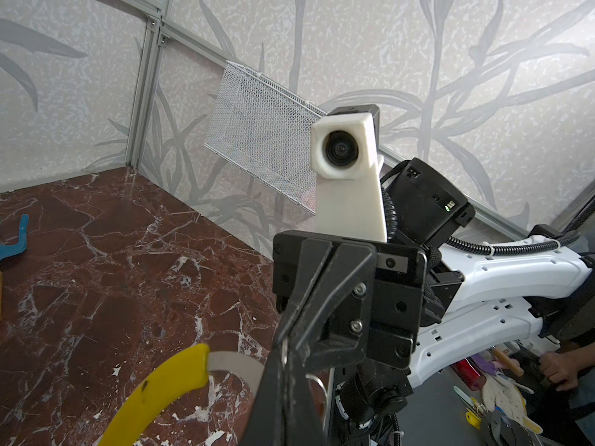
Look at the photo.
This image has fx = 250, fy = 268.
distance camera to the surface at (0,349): 287 mm
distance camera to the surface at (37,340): 311 mm
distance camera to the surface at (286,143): 612 mm
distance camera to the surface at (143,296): 429 mm
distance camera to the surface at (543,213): 576 mm
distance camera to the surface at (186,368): 105 mm
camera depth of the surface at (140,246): 508 mm
